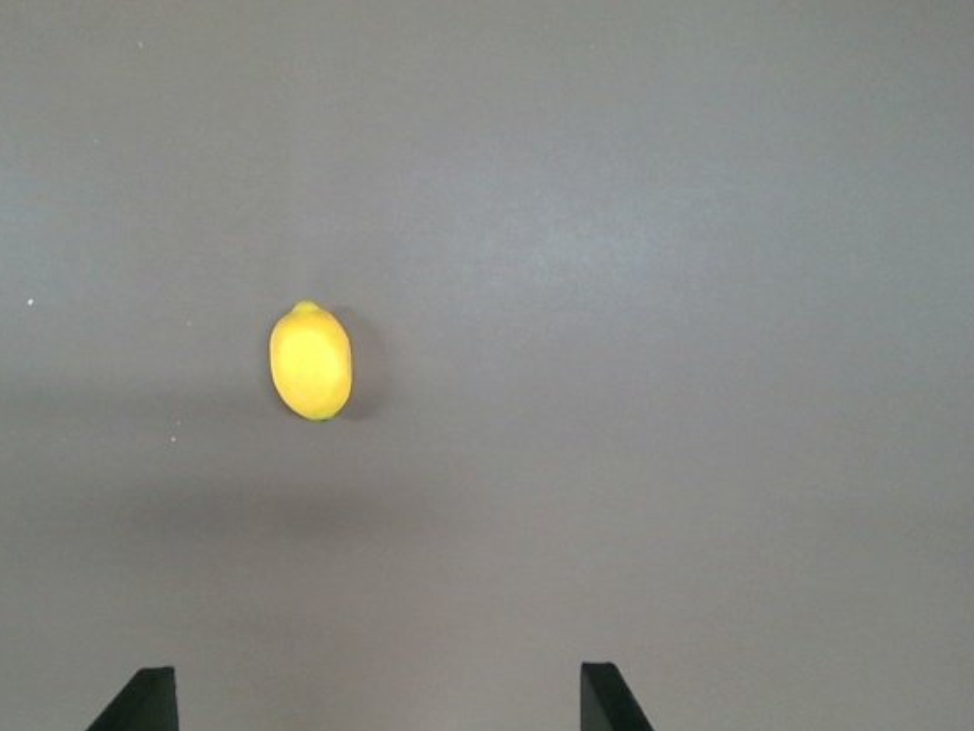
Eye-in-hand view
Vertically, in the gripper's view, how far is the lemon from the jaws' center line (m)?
Go 0.071 meters up.
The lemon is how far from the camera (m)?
0.504 meters.
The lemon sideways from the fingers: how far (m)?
That's 0.069 meters to the left.
